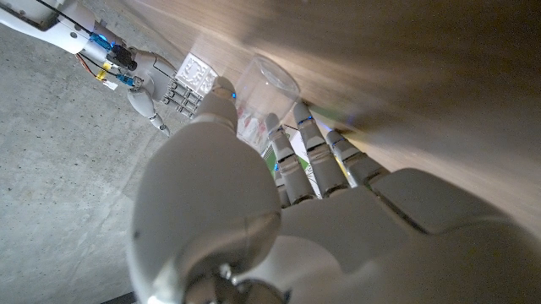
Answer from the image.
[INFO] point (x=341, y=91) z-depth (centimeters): 10.5
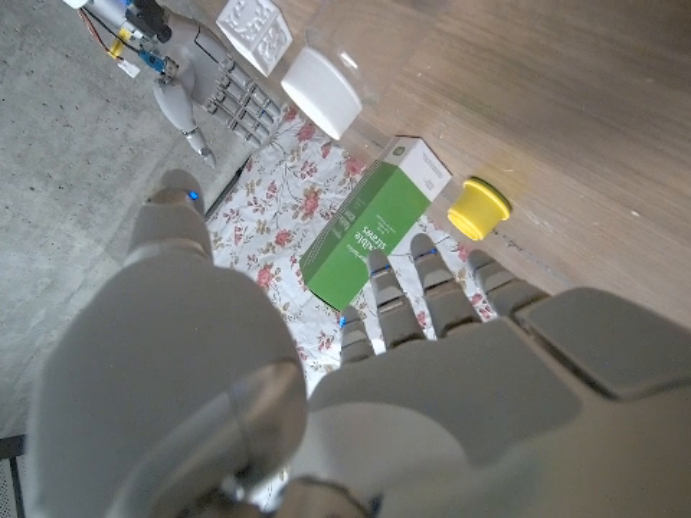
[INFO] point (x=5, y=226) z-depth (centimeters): 80.0
